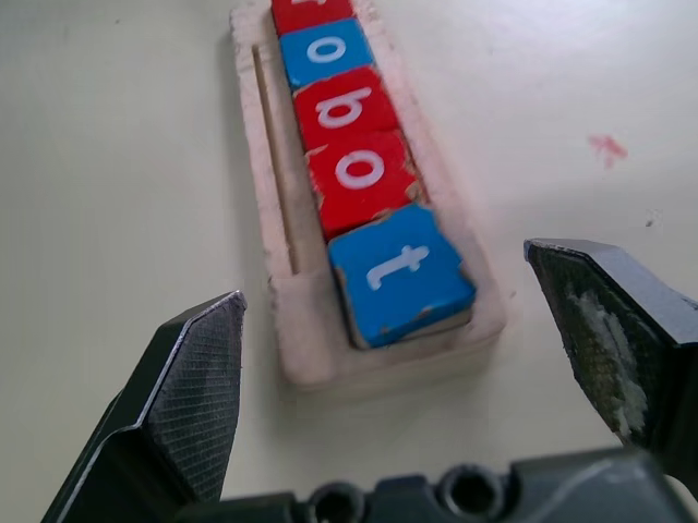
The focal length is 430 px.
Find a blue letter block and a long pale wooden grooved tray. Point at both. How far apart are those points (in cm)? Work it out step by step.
Blue letter block: pixel (404, 282), depth: about 11.2 cm
Long pale wooden grooved tray: pixel (319, 354), depth: about 10.6 cm
Offset in the image plane: about 2.8 cm
Depth offset = 11.2 - 10.6 = 0.6 cm
Straight-line distance = sqrt(offset in the image plane^2 + depth offset^2) = sqrt(2.8^2 + 0.6^2) = 2.9 cm
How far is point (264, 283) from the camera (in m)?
0.132
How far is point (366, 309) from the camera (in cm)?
10.9
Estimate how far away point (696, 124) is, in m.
0.139
